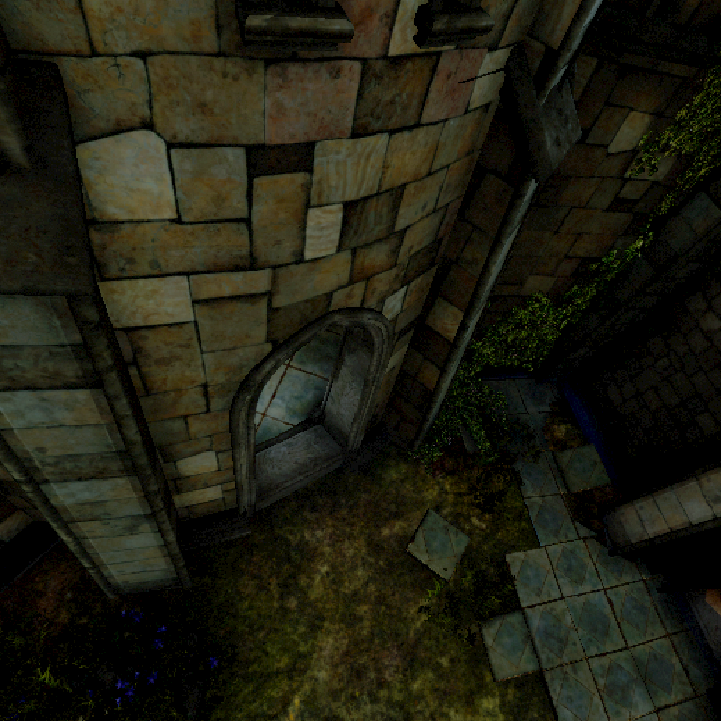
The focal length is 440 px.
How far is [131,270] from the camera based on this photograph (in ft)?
9.39

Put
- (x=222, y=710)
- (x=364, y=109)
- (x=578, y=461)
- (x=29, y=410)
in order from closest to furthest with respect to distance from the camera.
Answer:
(x=364, y=109) < (x=29, y=410) < (x=222, y=710) < (x=578, y=461)

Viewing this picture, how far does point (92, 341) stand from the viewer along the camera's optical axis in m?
2.49

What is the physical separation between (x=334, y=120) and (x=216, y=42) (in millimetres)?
753

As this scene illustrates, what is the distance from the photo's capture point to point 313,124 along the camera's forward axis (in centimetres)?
257

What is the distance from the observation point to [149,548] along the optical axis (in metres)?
4.85

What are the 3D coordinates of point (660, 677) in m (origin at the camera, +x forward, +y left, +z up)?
(6.56, -4.54, -4.79)

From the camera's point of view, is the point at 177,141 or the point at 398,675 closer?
the point at 177,141

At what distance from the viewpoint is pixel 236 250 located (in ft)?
9.86

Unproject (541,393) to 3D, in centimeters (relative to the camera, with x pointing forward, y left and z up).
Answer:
(911, -375, -70)

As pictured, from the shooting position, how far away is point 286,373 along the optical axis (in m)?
8.30

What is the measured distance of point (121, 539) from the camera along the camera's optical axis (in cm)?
456

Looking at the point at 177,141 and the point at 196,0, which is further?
the point at 177,141

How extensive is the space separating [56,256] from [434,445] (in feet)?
22.4

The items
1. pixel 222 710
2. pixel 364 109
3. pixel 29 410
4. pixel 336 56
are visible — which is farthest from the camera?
pixel 222 710

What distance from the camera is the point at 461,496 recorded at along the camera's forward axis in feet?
24.8

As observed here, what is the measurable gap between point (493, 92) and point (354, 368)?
11.1 ft

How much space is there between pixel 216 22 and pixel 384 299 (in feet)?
9.03

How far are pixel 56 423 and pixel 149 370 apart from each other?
0.79 meters

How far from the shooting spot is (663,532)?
21.8 feet

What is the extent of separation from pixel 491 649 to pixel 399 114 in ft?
22.9

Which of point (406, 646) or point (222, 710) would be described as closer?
point (222, 710)

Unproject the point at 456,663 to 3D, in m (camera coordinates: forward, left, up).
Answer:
(6.28, -1.38, -4.34)
